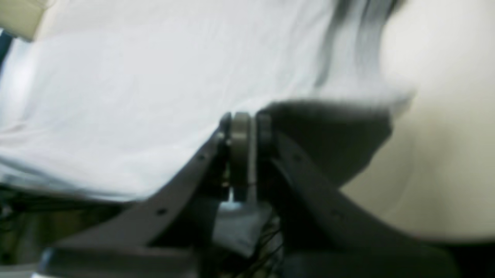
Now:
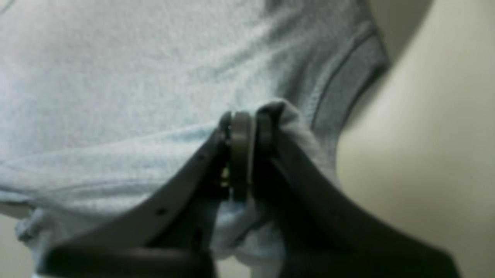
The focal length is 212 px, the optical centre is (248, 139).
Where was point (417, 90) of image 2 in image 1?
out of view
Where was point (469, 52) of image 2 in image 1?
out of view
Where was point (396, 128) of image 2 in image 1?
out of view
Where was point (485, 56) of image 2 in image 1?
out of view
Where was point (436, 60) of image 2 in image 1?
out of view
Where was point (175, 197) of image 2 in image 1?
on the gripper
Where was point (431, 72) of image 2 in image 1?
out of view
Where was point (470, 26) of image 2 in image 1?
out of view
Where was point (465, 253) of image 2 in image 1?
out of view
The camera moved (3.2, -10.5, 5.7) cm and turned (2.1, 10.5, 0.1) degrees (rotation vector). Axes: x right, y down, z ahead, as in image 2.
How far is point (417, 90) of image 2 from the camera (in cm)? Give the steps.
Match in image 1: out of view, so can't triangulate
Estimated depth ≈ 12.6 cm
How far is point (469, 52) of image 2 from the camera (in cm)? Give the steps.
Match in image 1: out of view, so can't triangulate
Estimated depth ≈ 12.2 cm
